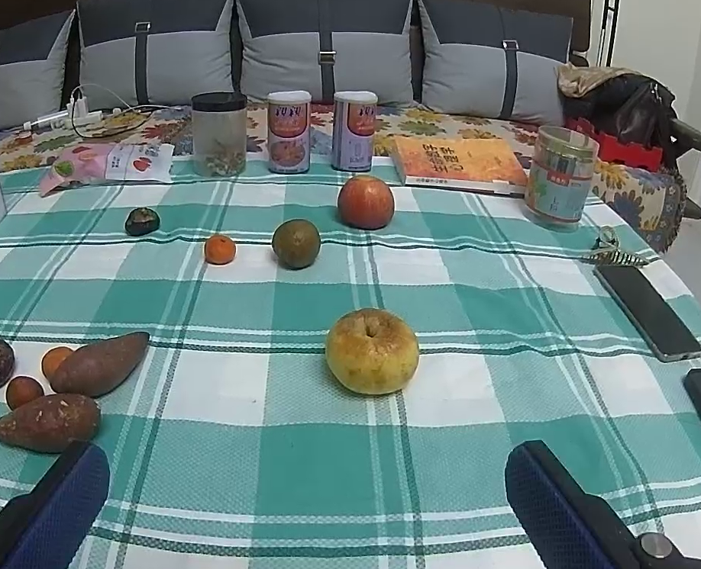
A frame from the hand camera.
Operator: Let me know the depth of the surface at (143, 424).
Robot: 30 cm
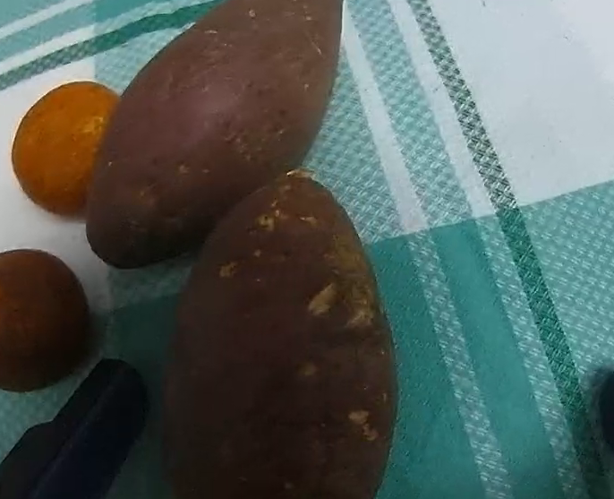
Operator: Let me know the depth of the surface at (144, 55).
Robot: 14 cm
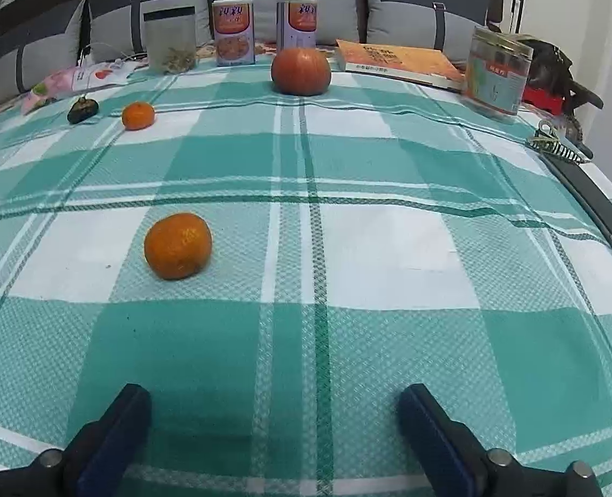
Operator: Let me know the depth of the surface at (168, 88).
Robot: 38 cm
